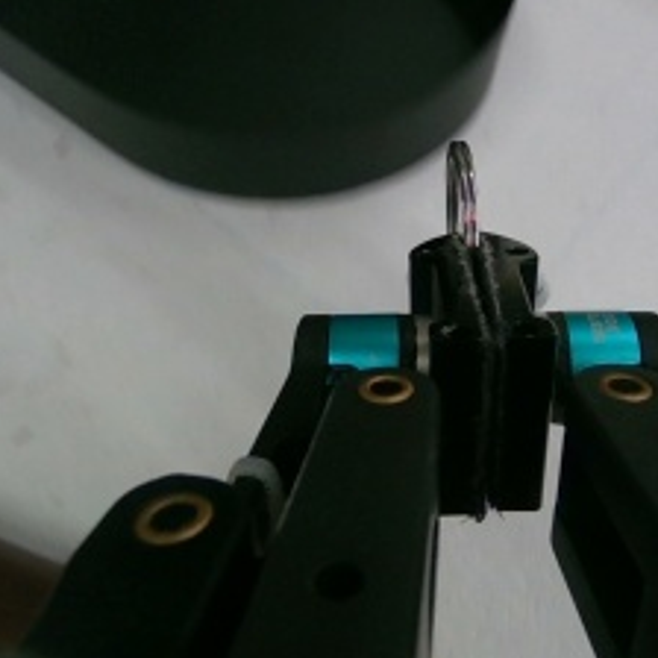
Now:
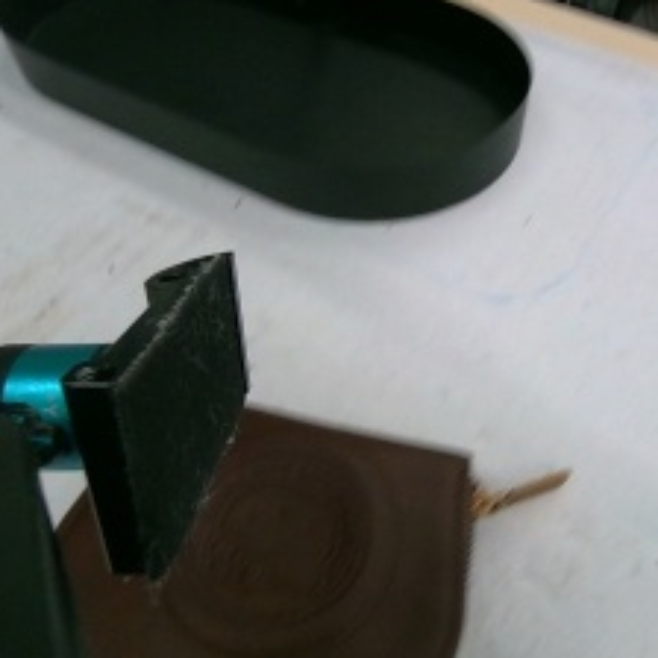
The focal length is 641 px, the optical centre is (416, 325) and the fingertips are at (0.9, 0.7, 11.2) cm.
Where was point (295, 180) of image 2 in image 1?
[138, 136]
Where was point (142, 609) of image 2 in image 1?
out of view
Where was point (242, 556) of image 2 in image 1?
out of view
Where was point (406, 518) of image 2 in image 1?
out of view
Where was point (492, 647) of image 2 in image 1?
out of view
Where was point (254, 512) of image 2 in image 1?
out of view
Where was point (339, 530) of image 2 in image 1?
out of view
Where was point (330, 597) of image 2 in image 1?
out of view
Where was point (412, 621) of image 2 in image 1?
out of view
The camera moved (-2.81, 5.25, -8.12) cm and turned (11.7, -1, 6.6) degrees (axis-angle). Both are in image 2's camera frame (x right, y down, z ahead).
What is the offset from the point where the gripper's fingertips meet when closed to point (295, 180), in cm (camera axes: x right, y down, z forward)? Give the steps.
Same point in image 1: (138, 136)
Lens distortion: small
Without the rotation = (138, 136) rotated by (-11.7, 1, -6.6) degrees = (148, 303)
Shift in x = 148 - 295 = -147 px
Pixels from centre = 148 - 416 = -268 px
Depth = (focal length * move right - pixels from centre * move ahead) / shift = (641 * (-2.81) - (-268) * (-8.12)) / (-147) = (-1801.21 - 2176.16) / (-147) = -3977.37 / (-147) = 27.1 cm
Right of the camera = (x - centre x) * depth / focal length = (295 - 416) * 27.1 / 641 = -5.1 cm
Down from the camera = (y - centre y) * depth / focal length = (180 - 325) * 27.1 / 641 = -6.1 cm
Offset = (right, down, depth) - fingertips = (-5.1, -6.1, 27.1) - (0.9, 0.7, 11.2) = (-6.0, -6.8, 15.9) cm
Between the fingers? no
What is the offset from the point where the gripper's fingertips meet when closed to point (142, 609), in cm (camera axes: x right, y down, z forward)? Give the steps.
Same point in image 1: out of view, so can't triangulate
Depth by eye ≈ 16.4 cm
Right of the camera = (x - centre x) * depth / focal length = (142 - 416) * 16.4 / 641 = -7.0 cm
Down from the camera = (y - centre y) * depth / focal length = (609 - 325) * 16.4 / 641 = 7.3 cm
Offset = (right, down, depth) - fingertips = (-7.0, 7.3, 16.4) - (0.9, 0.7, 11.2) = (-7.9, 6.6, 5.2) cm
Between the fingers? no
